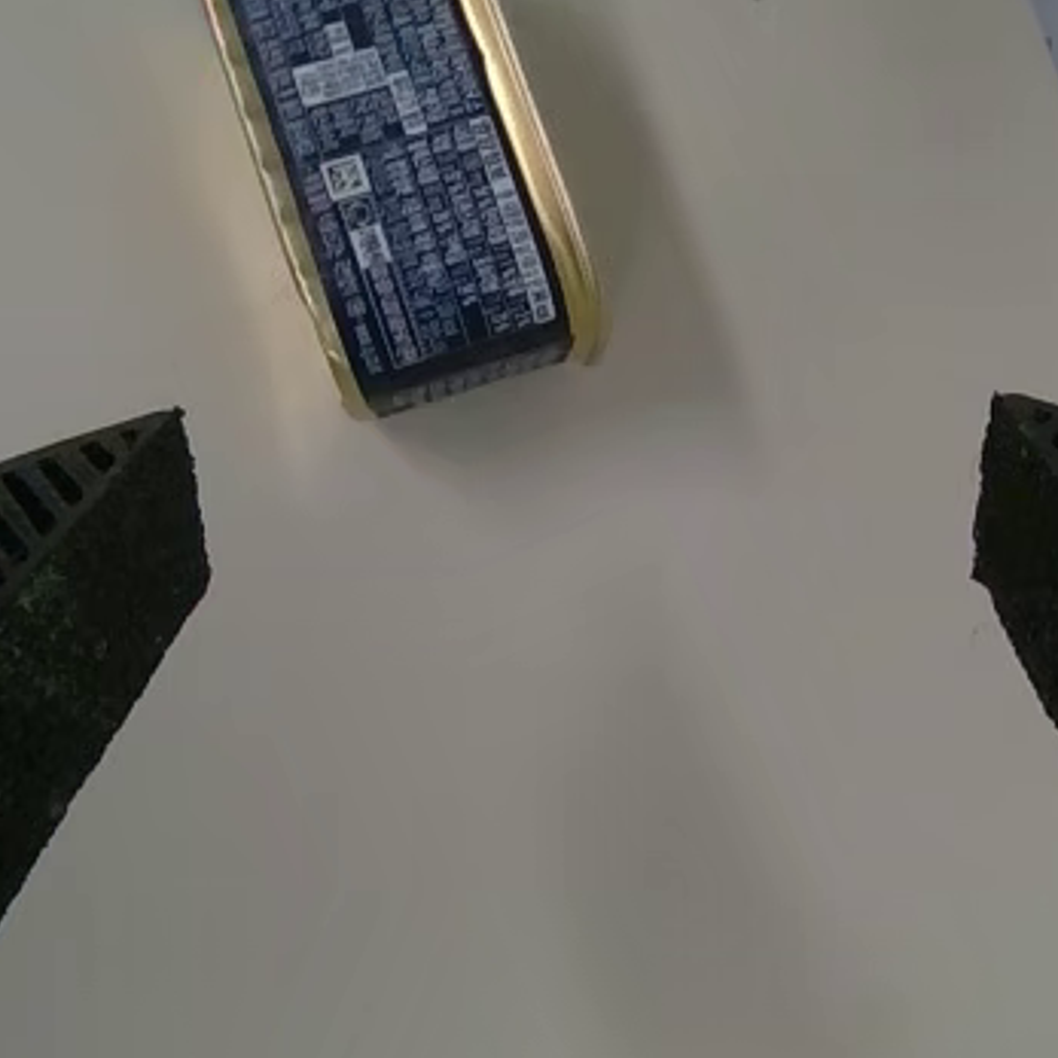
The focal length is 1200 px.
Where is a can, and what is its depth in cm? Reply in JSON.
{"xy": [400, 147], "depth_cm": 21.3}
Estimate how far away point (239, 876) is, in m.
0.242
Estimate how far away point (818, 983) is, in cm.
26.0
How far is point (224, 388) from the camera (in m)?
0.256
